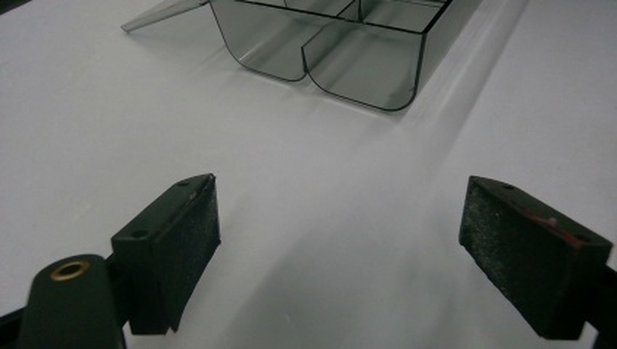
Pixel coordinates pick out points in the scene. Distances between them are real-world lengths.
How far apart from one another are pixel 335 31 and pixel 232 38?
0.233 ft

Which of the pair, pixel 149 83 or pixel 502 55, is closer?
pixel 502 55

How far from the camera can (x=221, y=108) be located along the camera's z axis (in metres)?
0.180

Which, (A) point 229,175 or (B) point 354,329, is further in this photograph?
(A) point 229,175

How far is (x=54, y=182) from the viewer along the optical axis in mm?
160

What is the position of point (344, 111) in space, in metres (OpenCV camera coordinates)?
(0.019, -0.033, 0.166)

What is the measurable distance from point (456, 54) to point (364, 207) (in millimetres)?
117

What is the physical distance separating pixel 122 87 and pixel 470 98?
21.0 centimetres

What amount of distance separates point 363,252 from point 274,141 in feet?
0.235

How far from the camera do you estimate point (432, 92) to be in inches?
6.55

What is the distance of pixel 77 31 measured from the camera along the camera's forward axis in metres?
0.264

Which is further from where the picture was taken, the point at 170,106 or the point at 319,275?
the point at 170,106

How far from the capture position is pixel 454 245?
0.382 ft

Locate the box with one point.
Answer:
(349, 50)

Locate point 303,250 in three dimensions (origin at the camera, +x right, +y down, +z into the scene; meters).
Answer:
(-0.002, 0.029, 0.122)

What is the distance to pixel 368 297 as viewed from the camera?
0.357 ft

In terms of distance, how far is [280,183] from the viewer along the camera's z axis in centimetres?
14.3

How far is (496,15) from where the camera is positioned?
0.667ft
